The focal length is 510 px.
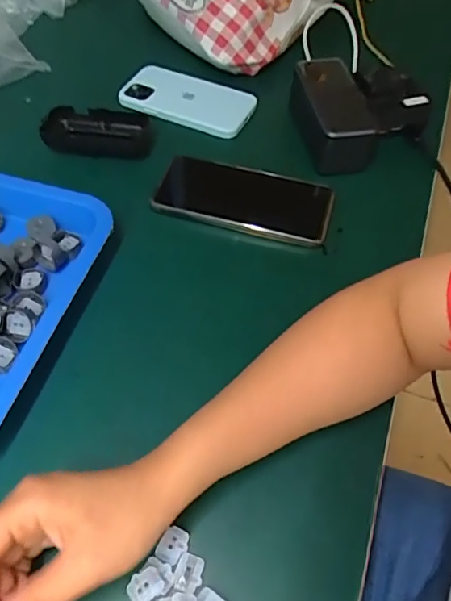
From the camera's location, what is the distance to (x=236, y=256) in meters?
0.47

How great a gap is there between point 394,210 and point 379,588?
0.35 m

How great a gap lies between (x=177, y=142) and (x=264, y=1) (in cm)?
19.1

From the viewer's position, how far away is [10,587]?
267 mm

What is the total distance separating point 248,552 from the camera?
31.4 cm

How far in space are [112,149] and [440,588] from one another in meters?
0.51

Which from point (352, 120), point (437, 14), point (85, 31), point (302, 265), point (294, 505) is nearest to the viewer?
point (294, 505)

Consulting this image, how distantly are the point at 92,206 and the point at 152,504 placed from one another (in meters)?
0.28

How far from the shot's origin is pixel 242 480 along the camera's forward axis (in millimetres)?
334

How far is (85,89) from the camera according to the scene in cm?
69.1

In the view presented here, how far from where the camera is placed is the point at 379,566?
0.45 metres

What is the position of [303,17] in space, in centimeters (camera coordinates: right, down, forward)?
(9.3, -34.1, 63.8)

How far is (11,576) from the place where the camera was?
0.27 m

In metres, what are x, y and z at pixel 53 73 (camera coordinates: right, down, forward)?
(-0.226, -0.296, 0.674)

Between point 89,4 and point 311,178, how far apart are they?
0.42m

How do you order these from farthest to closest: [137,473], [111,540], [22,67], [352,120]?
[22,67] > [352,120] > [137,473] > [111,540]

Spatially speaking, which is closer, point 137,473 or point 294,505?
point 137,473

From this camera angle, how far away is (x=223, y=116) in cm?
56.2

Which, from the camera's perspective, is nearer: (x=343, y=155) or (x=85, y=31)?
(x=343, y=155)

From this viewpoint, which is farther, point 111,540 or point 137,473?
point 137,473

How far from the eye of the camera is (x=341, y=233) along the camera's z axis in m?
0.49

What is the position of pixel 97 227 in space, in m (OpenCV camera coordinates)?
(-0.114, -0.065, 0.449)

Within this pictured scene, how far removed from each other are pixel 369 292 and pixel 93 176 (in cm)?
32.8
